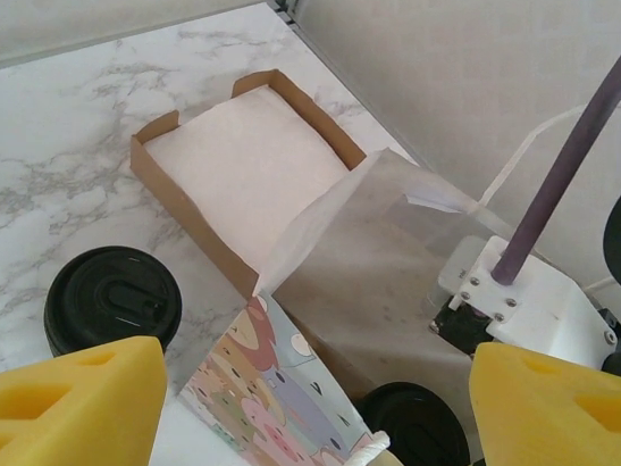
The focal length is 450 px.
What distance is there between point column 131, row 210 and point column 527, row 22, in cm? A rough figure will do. 50 cm
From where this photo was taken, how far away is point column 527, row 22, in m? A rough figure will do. 0.52 m
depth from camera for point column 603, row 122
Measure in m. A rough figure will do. 0.13 m
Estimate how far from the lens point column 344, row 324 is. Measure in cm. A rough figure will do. 36 cm
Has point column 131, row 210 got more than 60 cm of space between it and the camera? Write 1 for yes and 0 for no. 0
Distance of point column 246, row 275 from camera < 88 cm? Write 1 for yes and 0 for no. 1
